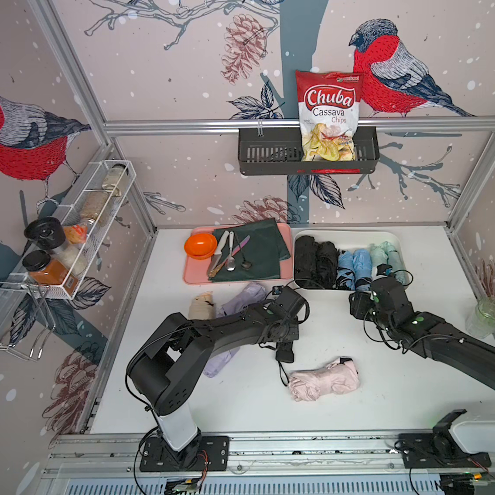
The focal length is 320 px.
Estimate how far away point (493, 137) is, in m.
0.987
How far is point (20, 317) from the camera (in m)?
0.693
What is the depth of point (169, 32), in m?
0.787
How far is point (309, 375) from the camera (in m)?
0.814
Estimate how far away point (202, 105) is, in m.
0.919
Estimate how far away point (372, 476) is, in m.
0.728
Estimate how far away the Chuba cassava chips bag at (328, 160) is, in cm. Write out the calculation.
True size ≈ 14.5 cm
Opposite edges: (302, 161), (354, 159)
Apparent size = sqrt((354 - 302)^2 + (161 - 159)^2) = 52 px
Depth = focal length * true size / apparent size = 320 * 14.5 / 52 = 89.2 cm
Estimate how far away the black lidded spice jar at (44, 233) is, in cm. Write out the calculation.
True size ≈ 7.1 cm
Opposite edges: (44, 216), (44, 250)
Apparent size = 250 - 216 = 34 px
Depth = focal length * true size / apparent size = 320 * 7.1 / 34 = 66.8 cm
